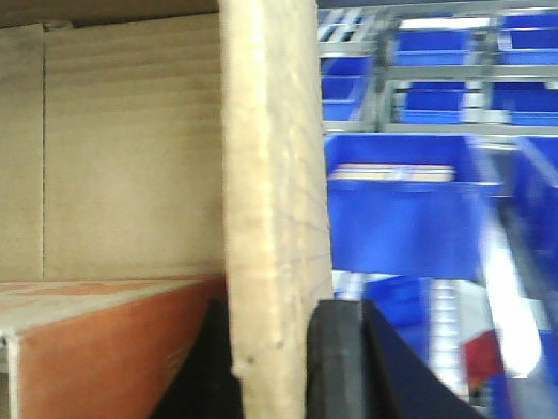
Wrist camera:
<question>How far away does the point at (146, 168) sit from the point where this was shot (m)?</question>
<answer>Close to 0.288 m.</answer>
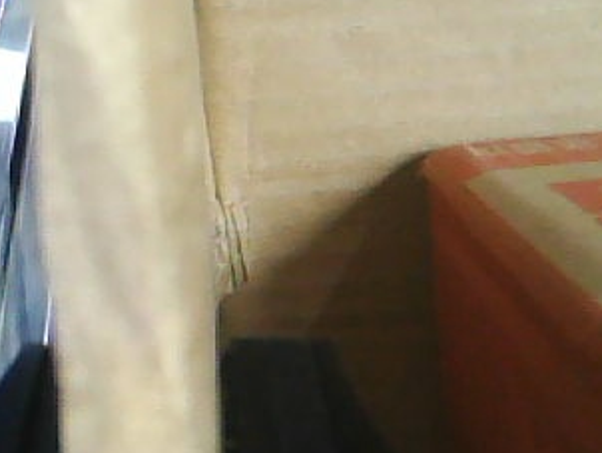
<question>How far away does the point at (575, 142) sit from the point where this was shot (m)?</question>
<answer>Close to 0.234 m.</answer>
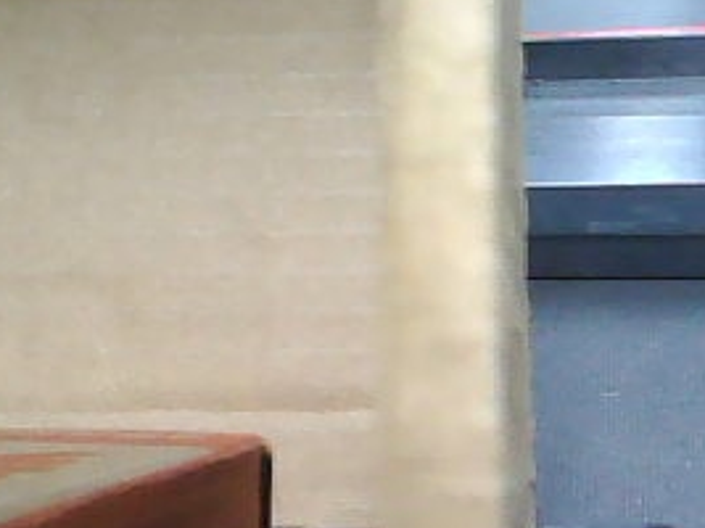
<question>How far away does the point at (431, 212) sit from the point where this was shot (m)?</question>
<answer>Close to 0.078 m.</answer>
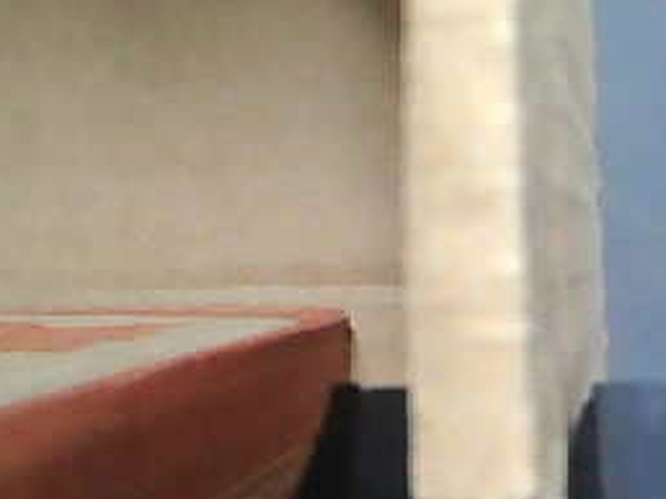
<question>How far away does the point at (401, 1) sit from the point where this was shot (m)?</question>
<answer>Close to 0.279 m.</answer>
